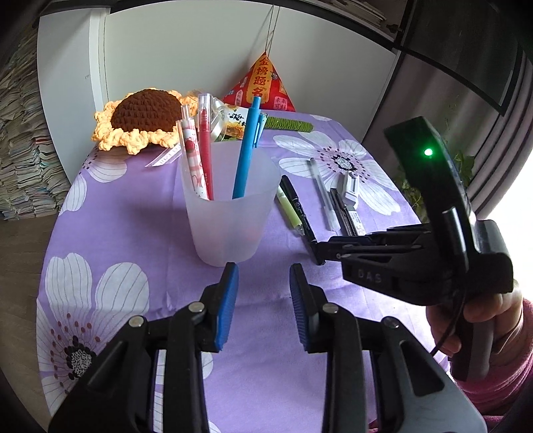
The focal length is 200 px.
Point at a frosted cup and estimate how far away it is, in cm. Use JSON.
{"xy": [226, 227], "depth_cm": 14.4}
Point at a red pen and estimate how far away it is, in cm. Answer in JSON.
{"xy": [204, 98], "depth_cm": 13.2}
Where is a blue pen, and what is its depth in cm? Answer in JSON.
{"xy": [250, 128], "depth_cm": 15.0}
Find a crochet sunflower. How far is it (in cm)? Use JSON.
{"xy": [145, 118], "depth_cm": 24.0}
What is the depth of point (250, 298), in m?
0.177
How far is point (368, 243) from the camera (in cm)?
17.7
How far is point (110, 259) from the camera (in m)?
0.165
